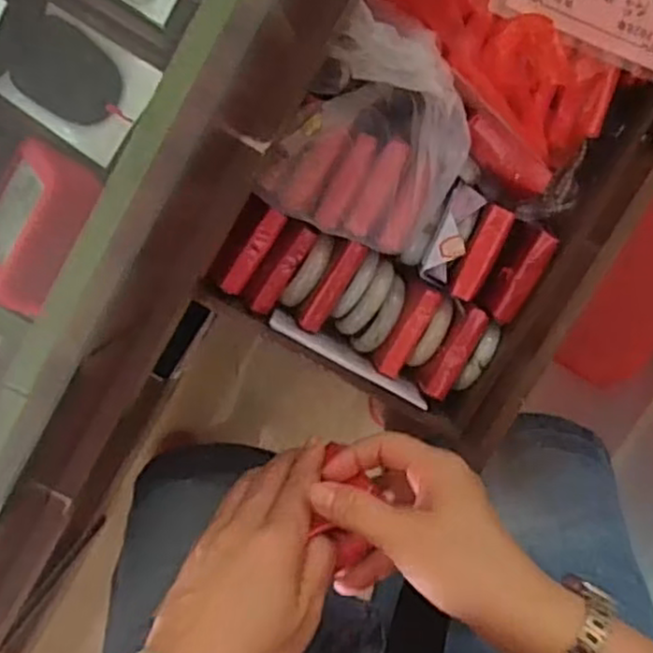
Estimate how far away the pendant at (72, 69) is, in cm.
34.0
